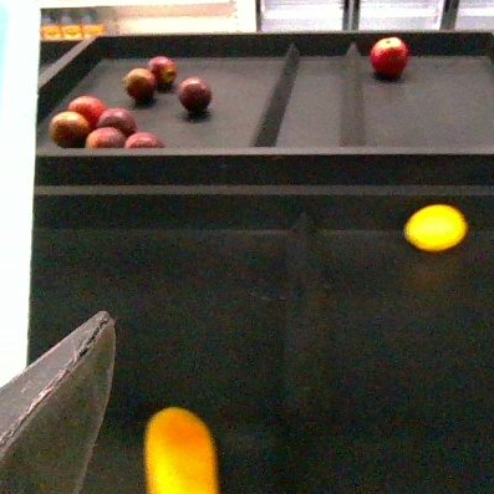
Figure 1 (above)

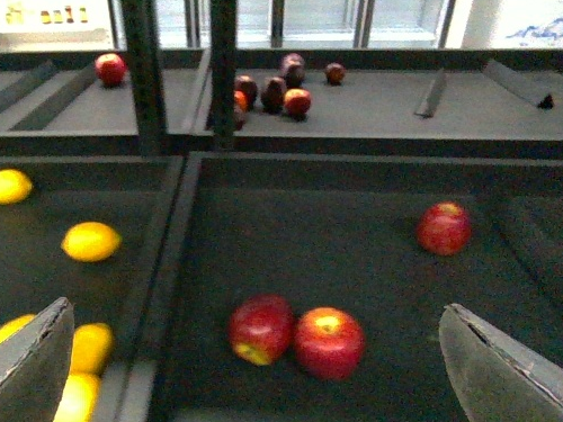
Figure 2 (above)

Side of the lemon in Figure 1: right.
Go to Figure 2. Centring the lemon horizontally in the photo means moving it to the right.
